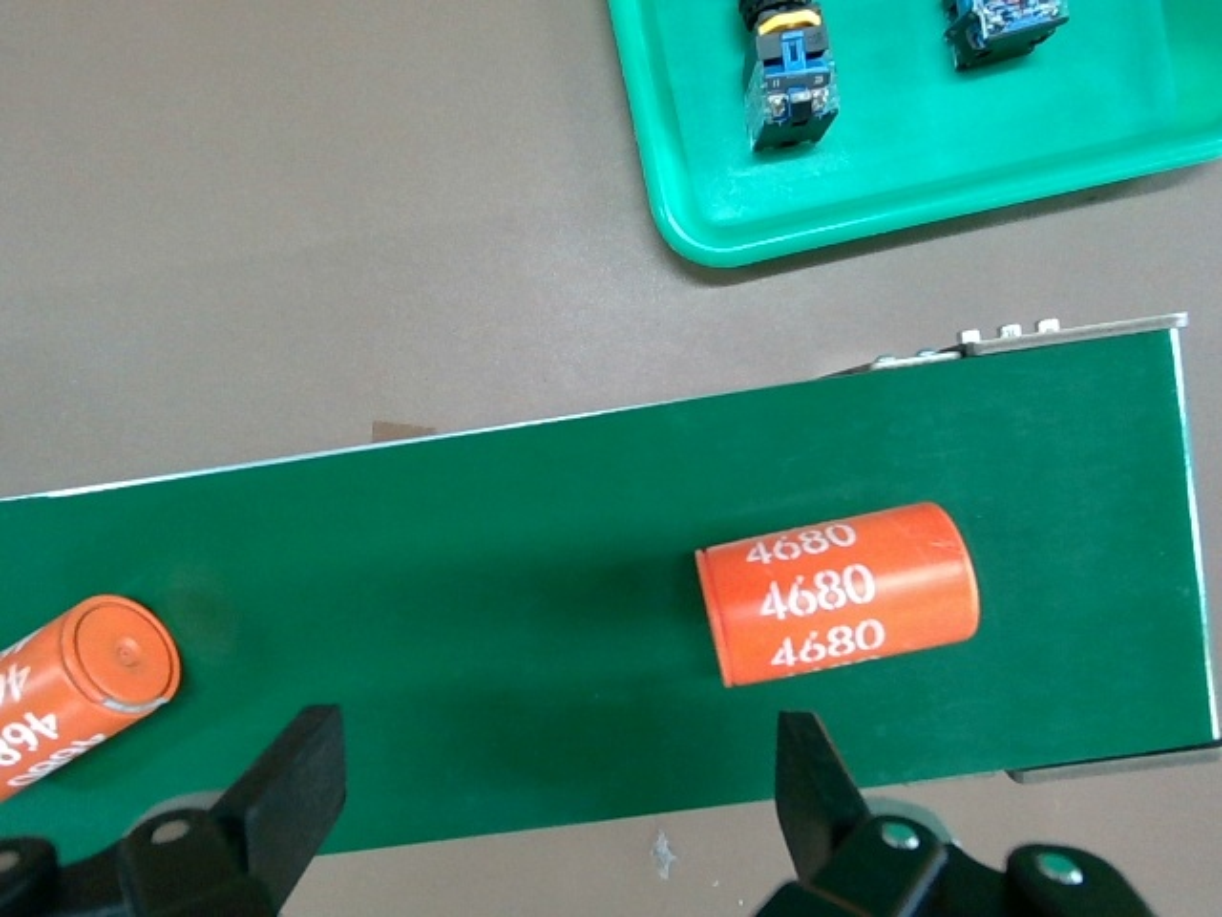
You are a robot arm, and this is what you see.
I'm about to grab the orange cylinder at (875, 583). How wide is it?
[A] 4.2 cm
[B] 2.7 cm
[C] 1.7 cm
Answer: A
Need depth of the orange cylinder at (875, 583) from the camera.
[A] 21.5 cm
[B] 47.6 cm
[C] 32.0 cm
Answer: A
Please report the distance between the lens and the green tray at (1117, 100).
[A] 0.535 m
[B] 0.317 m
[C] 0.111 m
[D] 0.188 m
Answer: B
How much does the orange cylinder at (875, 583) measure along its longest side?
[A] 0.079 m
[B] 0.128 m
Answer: A
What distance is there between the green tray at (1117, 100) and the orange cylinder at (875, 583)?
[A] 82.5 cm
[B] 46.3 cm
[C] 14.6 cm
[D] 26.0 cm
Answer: D
